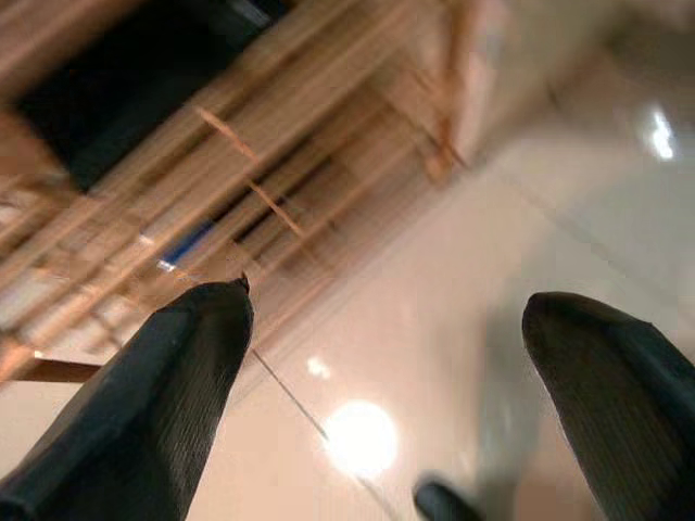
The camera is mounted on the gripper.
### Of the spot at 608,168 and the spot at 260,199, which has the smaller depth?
The spot at 260,199

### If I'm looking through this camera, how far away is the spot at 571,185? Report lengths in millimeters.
835 mm

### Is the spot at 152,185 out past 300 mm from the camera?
Yes

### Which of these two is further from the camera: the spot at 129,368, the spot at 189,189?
The spot at 189,189

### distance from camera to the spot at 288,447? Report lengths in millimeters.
746 mm

